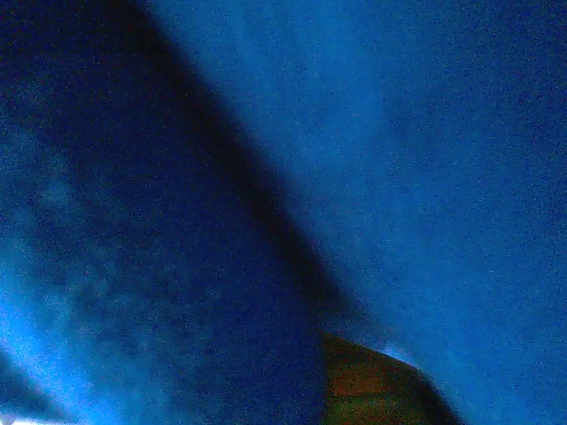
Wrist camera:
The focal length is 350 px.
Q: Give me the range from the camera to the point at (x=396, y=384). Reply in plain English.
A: Depth: 6.3 cm.
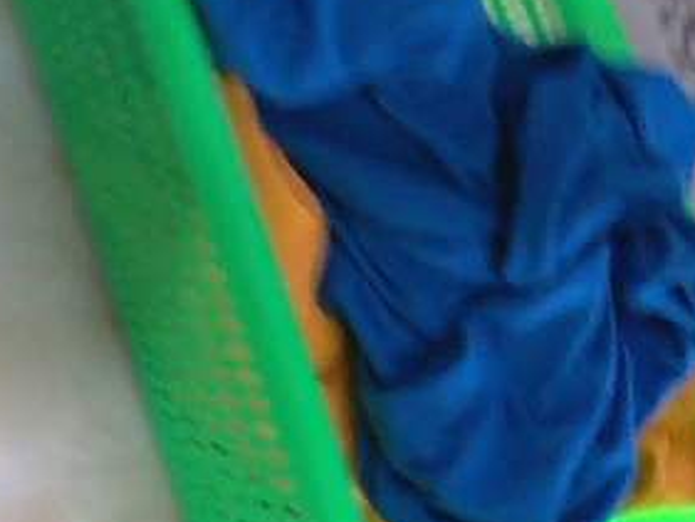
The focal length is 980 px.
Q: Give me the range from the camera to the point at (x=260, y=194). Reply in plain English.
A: Depth: 26.2 cm.
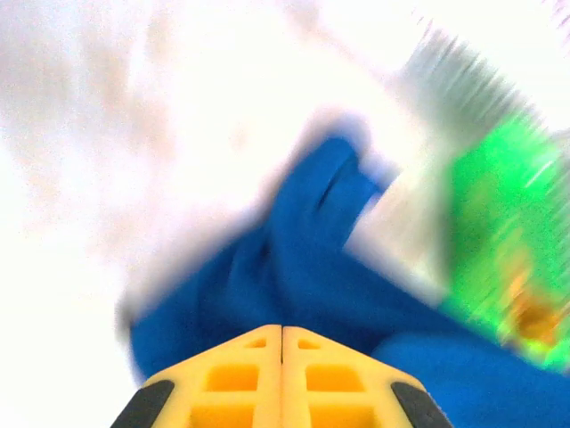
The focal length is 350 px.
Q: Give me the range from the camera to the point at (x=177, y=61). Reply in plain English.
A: Depth: 33.8 cm.
